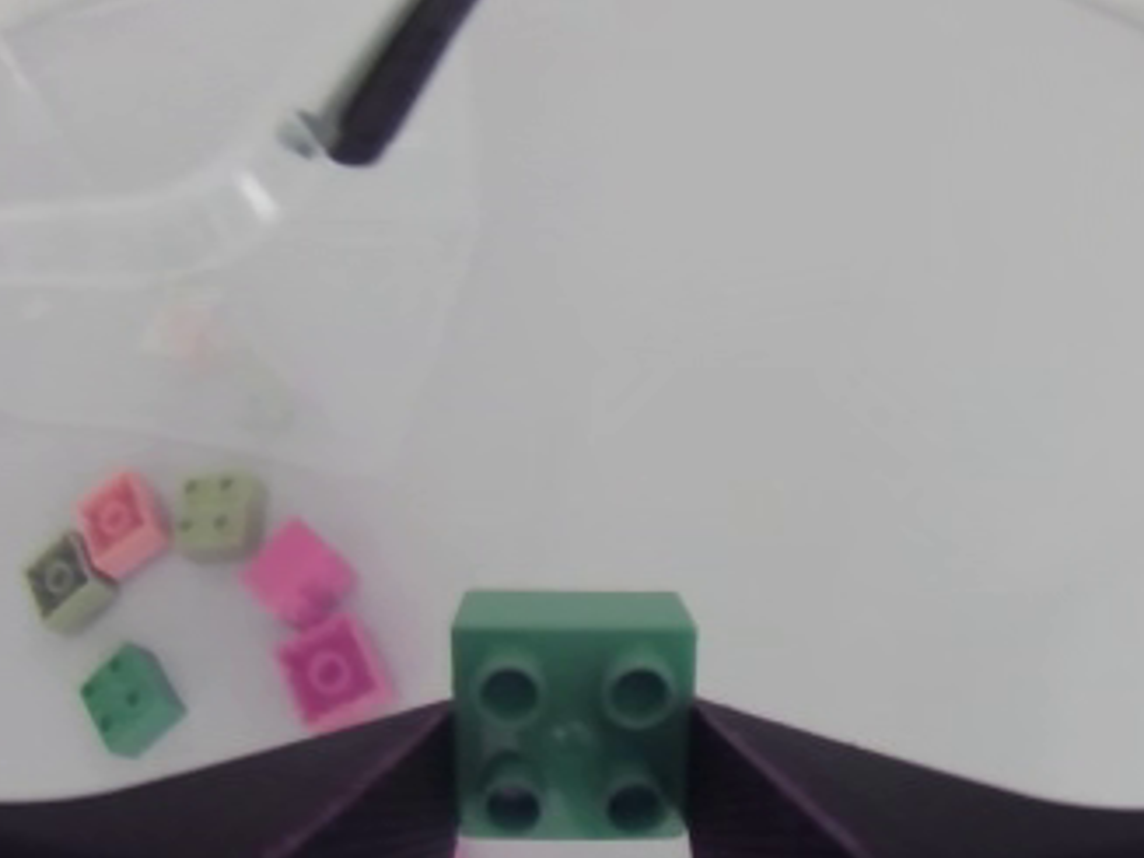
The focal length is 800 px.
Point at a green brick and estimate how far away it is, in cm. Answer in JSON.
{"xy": [575, 723], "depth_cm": 9.8}
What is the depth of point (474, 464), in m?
0.304
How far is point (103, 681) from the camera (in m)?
0.258
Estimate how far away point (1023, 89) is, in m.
0.384
